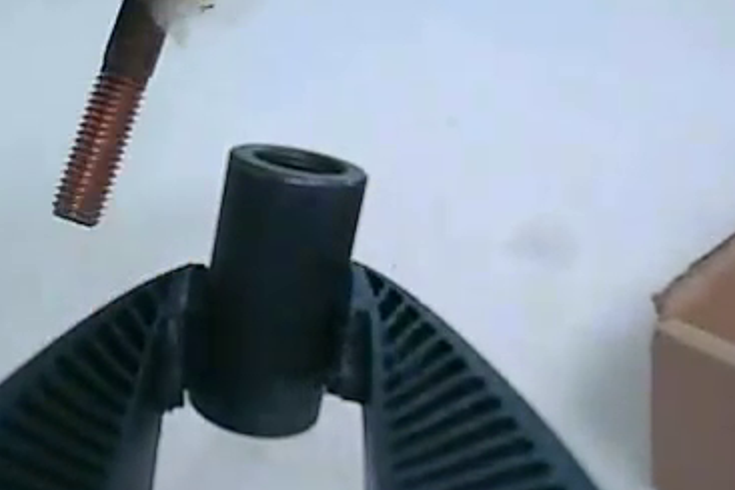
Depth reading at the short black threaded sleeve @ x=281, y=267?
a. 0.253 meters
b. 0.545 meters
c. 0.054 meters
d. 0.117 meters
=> d. 0.117 meters
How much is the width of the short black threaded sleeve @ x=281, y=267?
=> 0.021 meters
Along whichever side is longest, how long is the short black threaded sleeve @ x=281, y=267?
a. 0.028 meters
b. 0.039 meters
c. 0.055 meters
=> b. 0.039 meters
